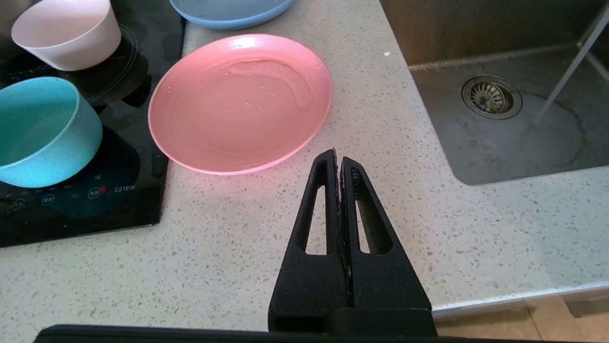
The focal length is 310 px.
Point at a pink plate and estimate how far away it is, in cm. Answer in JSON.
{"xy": [240, 103], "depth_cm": 37.0}
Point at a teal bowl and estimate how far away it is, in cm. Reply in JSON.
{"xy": [43, 131], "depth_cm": 35.9}
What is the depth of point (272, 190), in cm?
30.3
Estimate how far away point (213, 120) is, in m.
0.357
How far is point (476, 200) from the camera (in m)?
0.280
